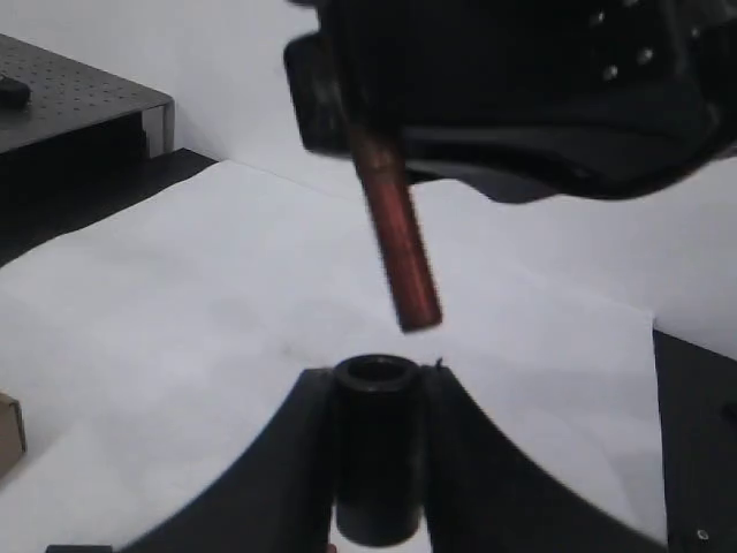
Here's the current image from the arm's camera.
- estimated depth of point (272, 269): 59.1 cm.
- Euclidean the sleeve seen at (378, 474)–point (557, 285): 61.7 cm.
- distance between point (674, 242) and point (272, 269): 42.4 cm.
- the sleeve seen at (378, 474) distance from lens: 10.4 cm.
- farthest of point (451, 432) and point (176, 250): Point (176, 250).
